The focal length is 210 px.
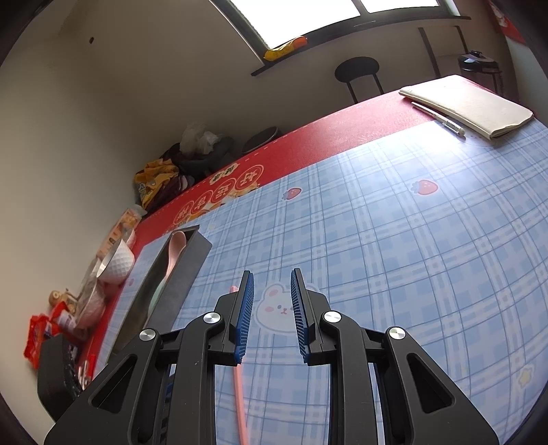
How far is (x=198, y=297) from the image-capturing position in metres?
0.261

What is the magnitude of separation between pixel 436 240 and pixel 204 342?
0.592 feet

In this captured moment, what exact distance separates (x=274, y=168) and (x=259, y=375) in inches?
13.32

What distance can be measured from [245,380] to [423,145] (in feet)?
1.099

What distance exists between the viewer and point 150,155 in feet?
3.694

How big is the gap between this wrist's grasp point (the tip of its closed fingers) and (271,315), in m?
0.073

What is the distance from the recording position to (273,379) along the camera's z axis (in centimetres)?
14.0

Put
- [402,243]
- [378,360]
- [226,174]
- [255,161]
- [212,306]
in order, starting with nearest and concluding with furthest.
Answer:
[378,360], [402,243], [212,306], [255,161], [226,174]

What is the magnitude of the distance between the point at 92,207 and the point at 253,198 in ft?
2.976

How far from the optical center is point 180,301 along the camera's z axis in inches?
10.50

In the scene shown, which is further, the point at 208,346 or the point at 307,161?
the point at 307,161

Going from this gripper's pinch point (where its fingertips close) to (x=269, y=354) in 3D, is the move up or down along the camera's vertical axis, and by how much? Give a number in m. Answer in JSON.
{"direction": "down", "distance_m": 0.072}

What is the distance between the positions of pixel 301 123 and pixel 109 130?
1.143m

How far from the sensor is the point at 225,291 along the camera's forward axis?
0.790ft

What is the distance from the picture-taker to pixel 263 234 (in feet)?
0.901

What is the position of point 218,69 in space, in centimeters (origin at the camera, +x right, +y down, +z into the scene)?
(-29.2, -88.6, 91.4)

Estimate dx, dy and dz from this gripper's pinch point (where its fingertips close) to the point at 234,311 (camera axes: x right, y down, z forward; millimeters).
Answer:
(-16, -2, -48)

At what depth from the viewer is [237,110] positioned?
1082 mm

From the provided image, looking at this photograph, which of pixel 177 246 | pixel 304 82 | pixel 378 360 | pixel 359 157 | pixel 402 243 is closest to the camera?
pixel 378 360

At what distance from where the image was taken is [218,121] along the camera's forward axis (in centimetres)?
113.6

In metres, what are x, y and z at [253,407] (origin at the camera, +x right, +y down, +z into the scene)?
(-0.014, 0.148, 0.128)

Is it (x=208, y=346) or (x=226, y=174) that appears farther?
(x=226, y=174)

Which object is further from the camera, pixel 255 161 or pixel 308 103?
pixel 308 103

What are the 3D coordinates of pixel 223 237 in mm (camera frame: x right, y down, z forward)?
(-73, 16, 325)

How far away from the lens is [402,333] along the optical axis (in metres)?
0.063

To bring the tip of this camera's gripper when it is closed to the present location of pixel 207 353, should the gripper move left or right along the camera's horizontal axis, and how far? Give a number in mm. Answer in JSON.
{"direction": "left", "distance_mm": 22}

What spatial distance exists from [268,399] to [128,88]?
1.664 meters
